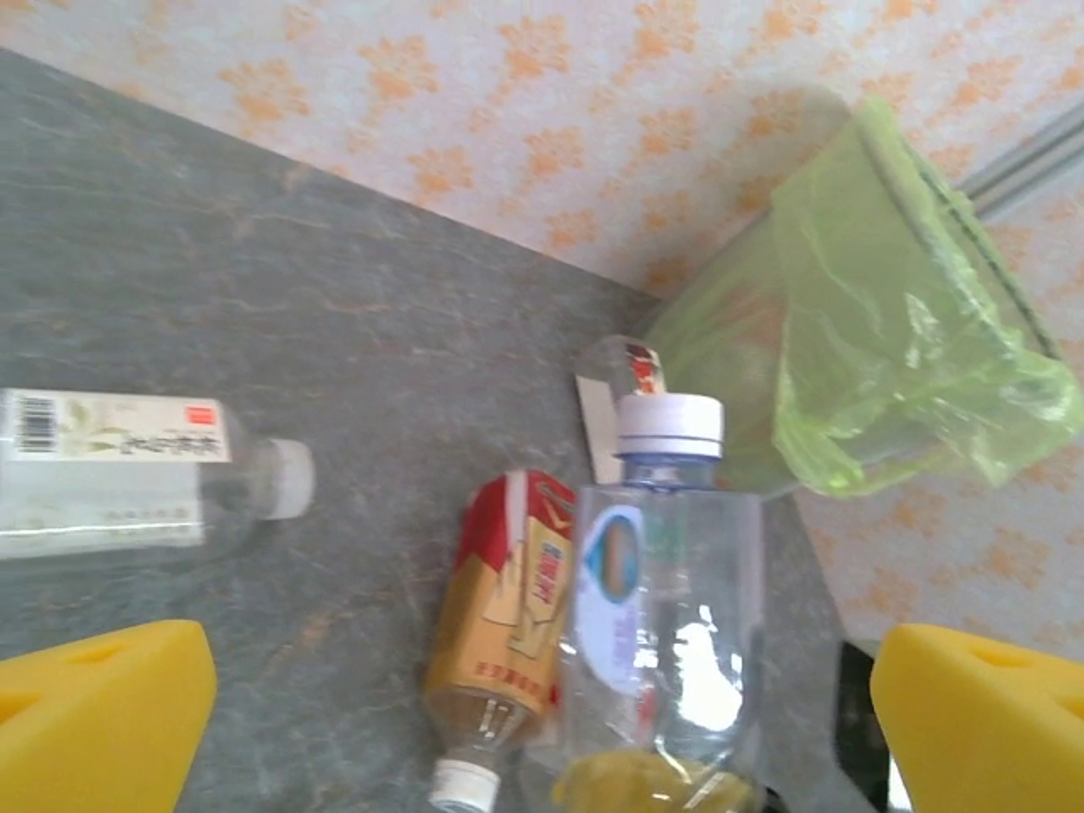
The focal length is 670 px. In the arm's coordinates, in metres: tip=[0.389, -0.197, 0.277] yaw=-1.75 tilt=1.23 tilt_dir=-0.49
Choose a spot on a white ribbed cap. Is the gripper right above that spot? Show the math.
White ribbed cap: pixel (668, 422)
Spot straight below the gripper: below the image
Offset right in the image ≈ 0.068 m
Offset up in the image ≈ 0.088 m
Image right, in the arm's axes = (cos(yaw), sin(yaw)) = (cos(-1.75), sin(-1.75)) = (-0.178, -0.984)
Image up, in the arm's axes = (-sin(yaw), cos(yaw)) = (0.984, -0.178)
Move = offset right * image right + offset up * image up = 0.068 * (-0.178, -0.984) + 0.088 * (0.984, -0.178) = (0.074, -0.083) m
New position = tip + move = (0.389, -0.197) + (0.074, -0.083) = (0.463, -0.280) m
Distance to move = sqrt(0.074^2 + (-0.083)^2) = 0.111 m
Lined up (within 0.02 m)? 0.111 >= 0.02, so no
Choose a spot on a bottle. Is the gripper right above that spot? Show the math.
Bottle: pixel (119, 478)
Spot straight below the gripper: below the image
Offset right in the image ≈ -0.046 m
Offset up in the image ≈ 0.116 m
Image right, in the arm's axes = (cos(yaw), sin(yaw)) = (cos(-1.75), sin(-1.75)) = (-0.178, -0.984)
Image up, in the arm's axes = (-sin(yaw), cos(yaw)) = (0.984, -0.178)
Move = offset right * image right + offset up * image up = -0.046 * (-0.178, -0.984) + 0.116 * (0.984, -0.178) = (0.122, 0.025) m
New position = tip + move = (0.389, -0.197) + (0.122, 0.025) = (0.511, -0.172) m
Distance to move = sqrt(0.122^2 + 0.025^2) = 0.125 m
Lined up (within 0.02 m)? 0.125 >= 0.02, so no
